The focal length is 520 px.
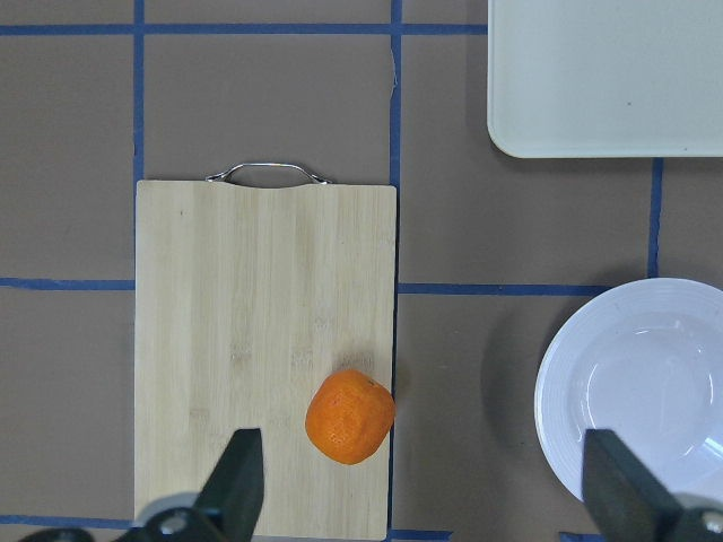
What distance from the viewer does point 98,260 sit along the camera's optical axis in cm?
49.8

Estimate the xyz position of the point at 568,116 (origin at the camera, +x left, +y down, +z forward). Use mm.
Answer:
(-186, -142, 476)

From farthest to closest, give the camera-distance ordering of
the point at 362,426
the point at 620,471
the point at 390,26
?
the point at 390,26
the point at 362,426
the point at 620,471

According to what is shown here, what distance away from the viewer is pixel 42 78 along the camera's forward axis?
0.492 metres

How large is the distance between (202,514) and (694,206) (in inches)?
20.18

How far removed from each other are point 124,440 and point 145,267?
17.1 cm

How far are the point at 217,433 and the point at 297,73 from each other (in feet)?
1.130

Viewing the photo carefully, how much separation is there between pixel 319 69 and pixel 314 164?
0.087m

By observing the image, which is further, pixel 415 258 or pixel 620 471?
pixel 415 258

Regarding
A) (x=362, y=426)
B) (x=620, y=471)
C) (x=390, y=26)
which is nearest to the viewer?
(x=620, y=471)

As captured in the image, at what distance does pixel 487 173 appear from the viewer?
1.585 ft

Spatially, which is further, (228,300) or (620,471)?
(228,300)

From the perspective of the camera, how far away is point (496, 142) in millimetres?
474

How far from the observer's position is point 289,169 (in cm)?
48.7

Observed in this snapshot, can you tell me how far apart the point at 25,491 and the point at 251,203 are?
0.363 meters

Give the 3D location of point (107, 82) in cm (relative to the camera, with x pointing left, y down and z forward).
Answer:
(24.0, -17.8, 49.0)

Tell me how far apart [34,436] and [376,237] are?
1.265 feet

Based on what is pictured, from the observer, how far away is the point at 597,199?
48.2 cm

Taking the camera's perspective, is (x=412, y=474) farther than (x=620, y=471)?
Yes

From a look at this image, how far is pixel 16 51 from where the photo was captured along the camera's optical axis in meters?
0.491

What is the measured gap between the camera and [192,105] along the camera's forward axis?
0.488 meters

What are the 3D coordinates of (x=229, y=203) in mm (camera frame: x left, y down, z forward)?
(124, -64, 484)

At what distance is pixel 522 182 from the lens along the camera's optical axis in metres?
0.483
